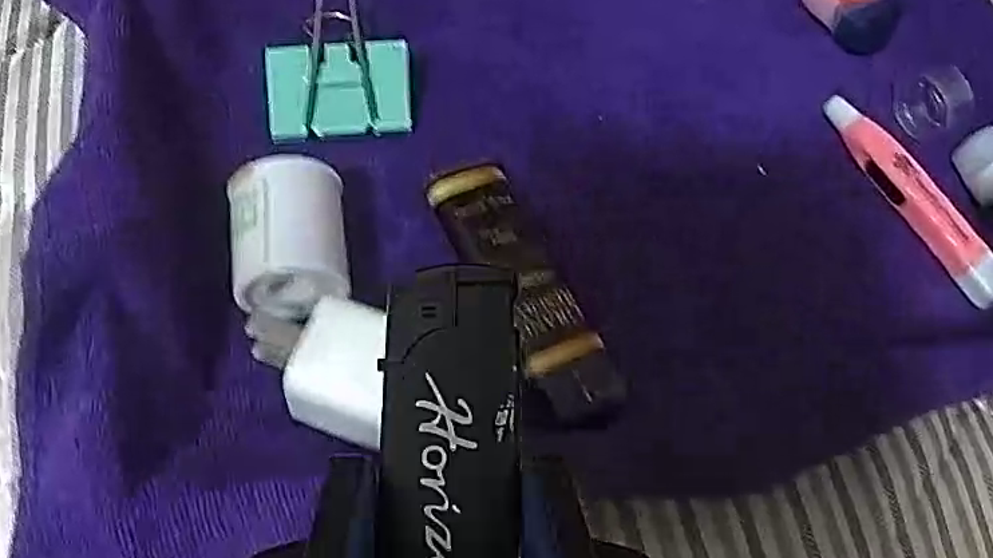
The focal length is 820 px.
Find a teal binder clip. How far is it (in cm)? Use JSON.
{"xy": [349, 87], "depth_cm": 23.4}
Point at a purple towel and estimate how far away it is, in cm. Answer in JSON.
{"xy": [609, 32], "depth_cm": 27.3}
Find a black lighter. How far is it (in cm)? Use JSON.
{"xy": [446, 503], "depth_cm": 11.5}
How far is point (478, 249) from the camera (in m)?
0.21
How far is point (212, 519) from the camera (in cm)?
15.1
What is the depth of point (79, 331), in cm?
16.6
